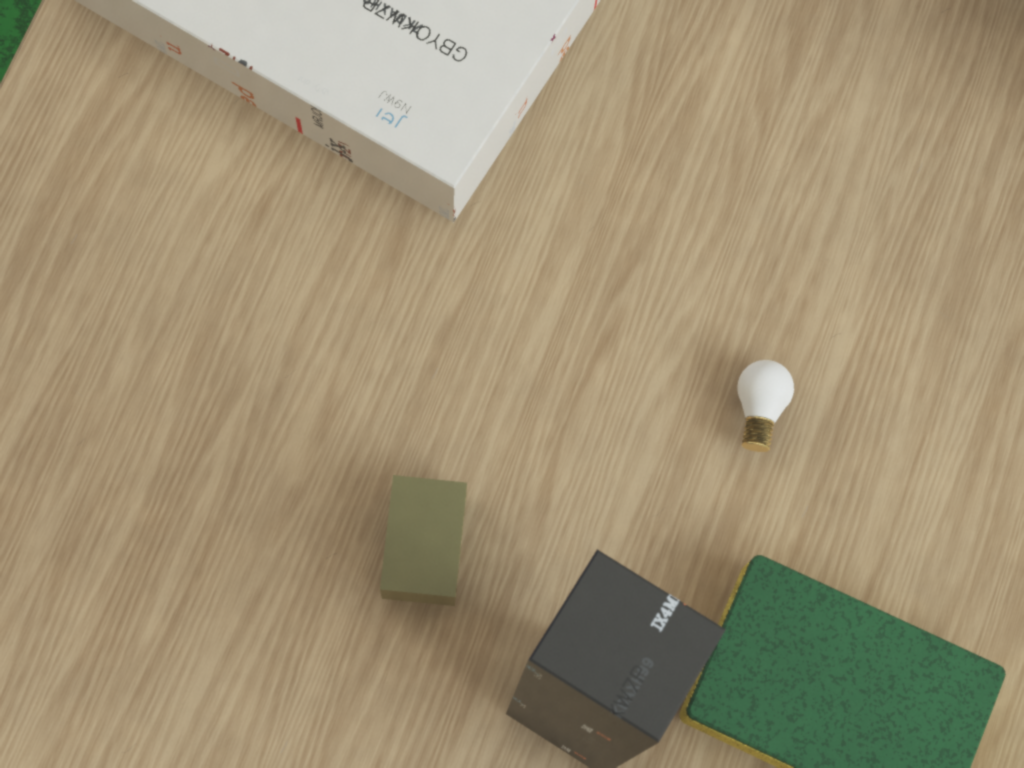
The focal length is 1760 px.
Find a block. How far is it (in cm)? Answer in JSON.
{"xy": [423, 540], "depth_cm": 68.9}
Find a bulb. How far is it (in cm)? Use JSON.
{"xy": [763, 401], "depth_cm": 71.4}
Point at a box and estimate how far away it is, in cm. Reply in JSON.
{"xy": [612, 666], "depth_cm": 51.6}
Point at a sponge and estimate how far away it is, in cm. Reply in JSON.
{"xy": [836, 681], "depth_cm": 67.8}
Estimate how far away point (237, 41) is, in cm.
72.5
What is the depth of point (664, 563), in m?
0.715
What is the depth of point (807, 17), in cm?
78.3
